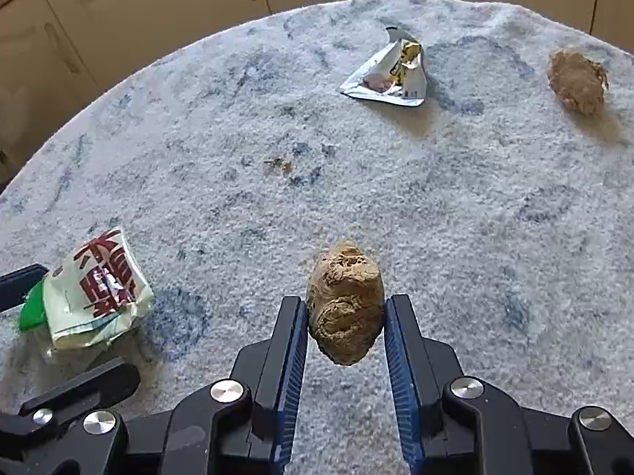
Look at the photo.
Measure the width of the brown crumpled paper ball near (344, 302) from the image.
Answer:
2.2 centimeters
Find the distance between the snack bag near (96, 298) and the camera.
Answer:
12.9 centimeters
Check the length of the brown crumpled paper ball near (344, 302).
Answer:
3.6 centimeters
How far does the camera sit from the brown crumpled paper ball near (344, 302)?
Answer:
11.3 centimeters
